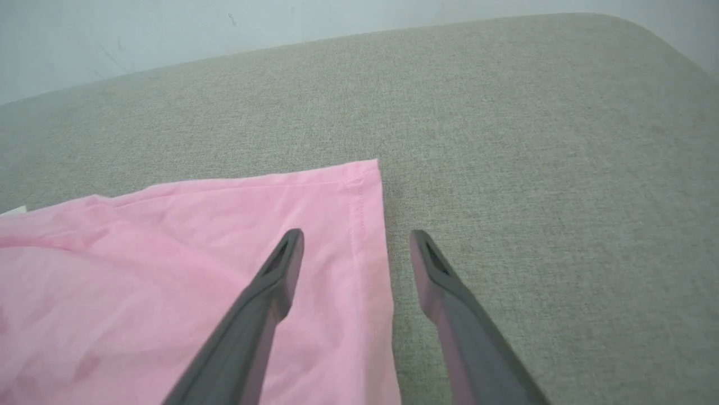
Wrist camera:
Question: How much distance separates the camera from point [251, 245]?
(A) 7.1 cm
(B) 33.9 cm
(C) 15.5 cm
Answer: (C) 15.5 cm

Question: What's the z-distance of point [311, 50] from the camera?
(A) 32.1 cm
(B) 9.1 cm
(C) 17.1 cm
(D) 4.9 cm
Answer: (A) 32.1 cm

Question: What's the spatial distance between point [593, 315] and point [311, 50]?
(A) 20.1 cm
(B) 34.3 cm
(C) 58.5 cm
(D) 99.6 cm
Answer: (B) 34.3 cm

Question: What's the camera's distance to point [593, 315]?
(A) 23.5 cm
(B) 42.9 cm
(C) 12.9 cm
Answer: (C) 12.9 cm

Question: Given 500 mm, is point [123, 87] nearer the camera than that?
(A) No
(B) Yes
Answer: (B) Yes

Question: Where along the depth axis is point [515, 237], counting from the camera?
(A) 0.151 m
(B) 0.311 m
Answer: (A) 0.151 m

